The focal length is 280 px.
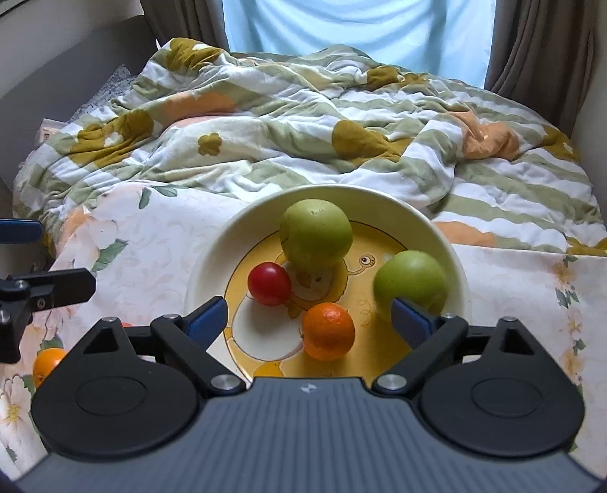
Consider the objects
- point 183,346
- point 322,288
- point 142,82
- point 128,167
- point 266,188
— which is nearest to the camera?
point 183,346

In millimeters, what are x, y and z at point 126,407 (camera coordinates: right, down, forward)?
(-37, 36, 41)

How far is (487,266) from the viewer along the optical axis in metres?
0.22

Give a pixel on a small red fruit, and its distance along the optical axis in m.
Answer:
[268,283], 0.193 m

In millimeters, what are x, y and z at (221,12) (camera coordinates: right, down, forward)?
(-415, -1071, 1020)

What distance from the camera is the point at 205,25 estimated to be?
1.05 meters

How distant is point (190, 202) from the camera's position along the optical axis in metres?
0.30

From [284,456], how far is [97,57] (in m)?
1.53

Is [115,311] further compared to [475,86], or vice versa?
[475,86]

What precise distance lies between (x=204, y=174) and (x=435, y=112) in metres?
0.62

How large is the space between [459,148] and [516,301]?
48.0cm

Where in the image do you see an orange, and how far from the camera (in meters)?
[328, 331], 0.157 meters

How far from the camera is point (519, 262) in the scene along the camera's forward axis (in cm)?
22.1

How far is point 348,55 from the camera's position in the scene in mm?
929

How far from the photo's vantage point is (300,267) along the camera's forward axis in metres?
0.21

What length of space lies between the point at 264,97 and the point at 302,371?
2.489 ft

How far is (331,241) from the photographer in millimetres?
194

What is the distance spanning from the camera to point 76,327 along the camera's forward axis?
0.659 feet

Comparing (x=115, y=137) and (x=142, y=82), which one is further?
(x=142, y=82)

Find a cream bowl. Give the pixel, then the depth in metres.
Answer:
(434, 243), 0.201 metres
